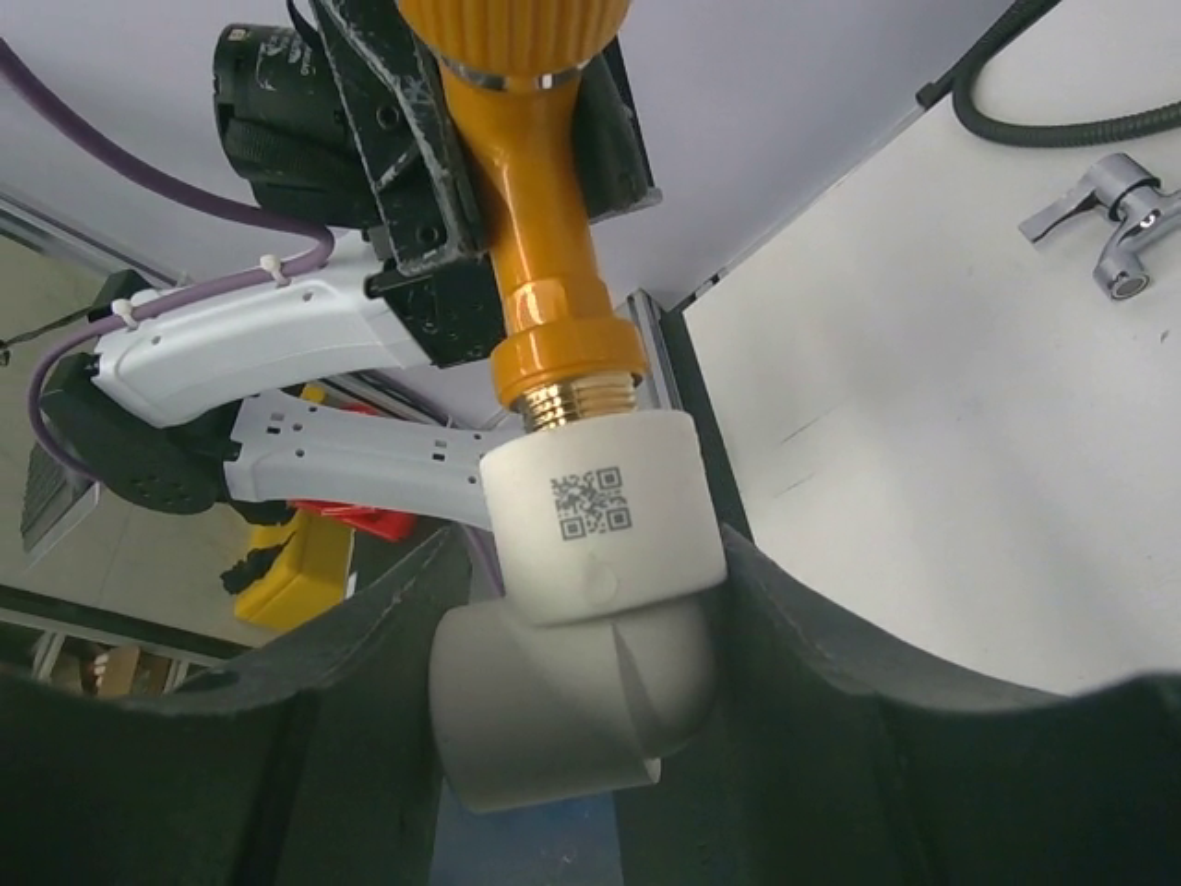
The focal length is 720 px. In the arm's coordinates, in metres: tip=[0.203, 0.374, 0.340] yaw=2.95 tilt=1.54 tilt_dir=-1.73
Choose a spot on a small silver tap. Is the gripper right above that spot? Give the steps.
Small silver tap: at (1117, 185)
Going straight down, the gripper lands at: (1079, 787)
Error right in the picture ≈ 0.140 m
Error up in the picture ≈ 0.293 m
Picture right, in the arm's axes = (cos(yaw), sin(yaw)) = (cos(2.95), sin(2.95)) = (-0.982, 0.190)
Picture up, in the arm's axes = (-sin(yaw), cos(yaw)) = (-0.190, -0.982)
Move = error right * picture right + error up * picture up = 0.140 * (-0.982, 0.190) + 0.293 * (-0.190, -0.982) = (-0.193, -0.261) m
Target = tip + move = (0.203, 0.374) + (-0.193, -0.261) = (0.010, 0.113) m
Distance to move = sqrt((-0.193)^2 + (-0.261)^2) = 0.325 m
Lined up (within 0.02 m)? 0.325 >= 0.02, so no
